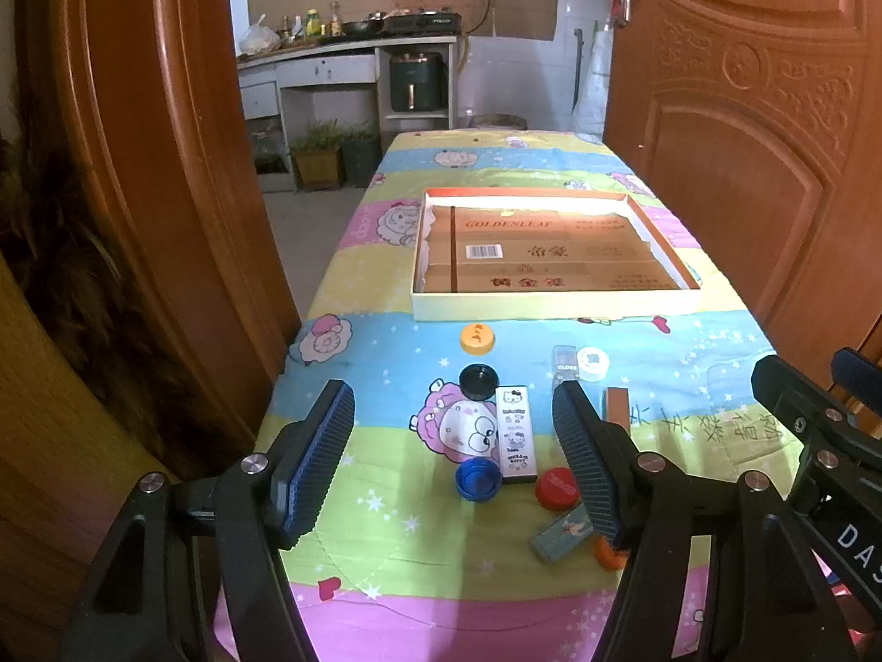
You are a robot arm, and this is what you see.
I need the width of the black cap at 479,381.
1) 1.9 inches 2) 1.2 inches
2)
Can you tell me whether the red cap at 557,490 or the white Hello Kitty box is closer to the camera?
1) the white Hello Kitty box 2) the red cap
2)
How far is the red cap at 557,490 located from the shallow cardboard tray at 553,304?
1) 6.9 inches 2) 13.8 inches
1)
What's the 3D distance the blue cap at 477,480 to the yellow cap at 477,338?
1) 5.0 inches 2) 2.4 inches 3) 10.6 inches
1)
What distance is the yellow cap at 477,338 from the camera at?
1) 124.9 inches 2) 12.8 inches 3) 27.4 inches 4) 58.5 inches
2)
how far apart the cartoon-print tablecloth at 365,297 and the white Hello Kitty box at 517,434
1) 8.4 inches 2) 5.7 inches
1)
